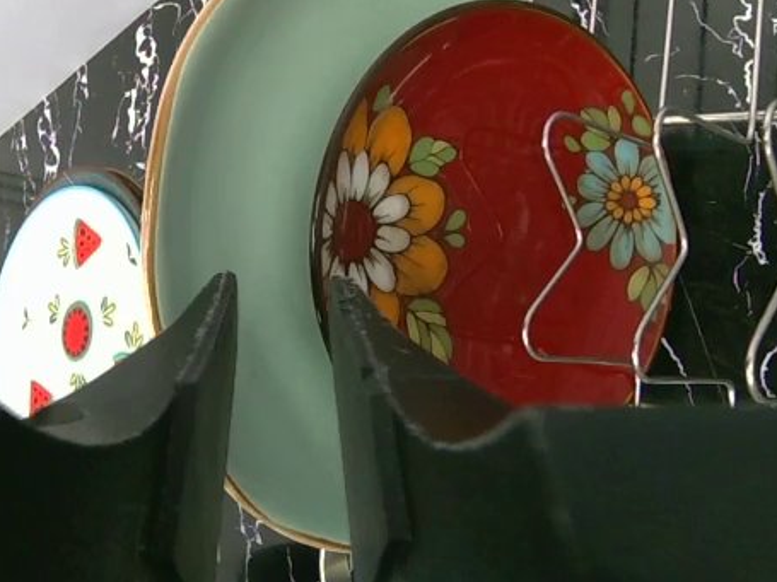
Moving the red plate at column 441, row 210 over to the mint-green plate at column 270, row 64 requires a horizontal shift in the frame to the left.
Vertical direction of the red plate at column 441, row 210 from the mint-green plate at column 270, row 64 in the frame: down
